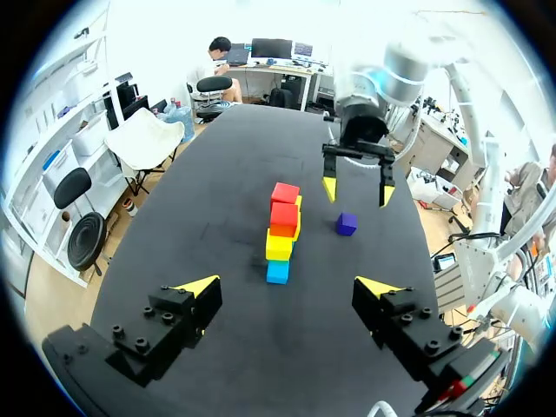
### What's the camera's distance to the spot at pixel (367, 176)?
Options: 746 mm | 295 mm | 470 mm
470 mm

### What distance separates the spot at pixel (162, 143) from the camera?
Options: 712 mm | 1078 mm
1078 mm

### Please identify which of the spot at pixel (229, 337) and the spot at pixel (172, 170) is nearest the camera.
Options: the spot at pixel (172, 170) | the spot at pixel (229, 337)
the spot at pixel (229, 337)

### From where the camera stands, is the spot at pixel (314, 104) or the spot at pixel (253, 343) closer?
Options: the spot at pixel (314, 104) | the spot at pixel (253, 343)
the spot at pixel (253, 343)

### Quick one: depth of the spot at pixel (283, 301)?
Options: 409 mm | 258 mm
258 mm

